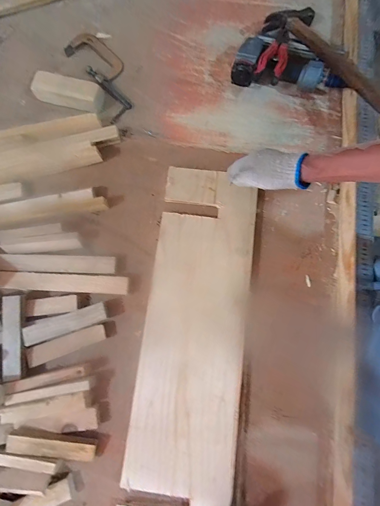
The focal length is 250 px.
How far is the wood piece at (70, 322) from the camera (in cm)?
50.1
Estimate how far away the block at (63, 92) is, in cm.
59.5
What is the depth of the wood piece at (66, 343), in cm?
51.0
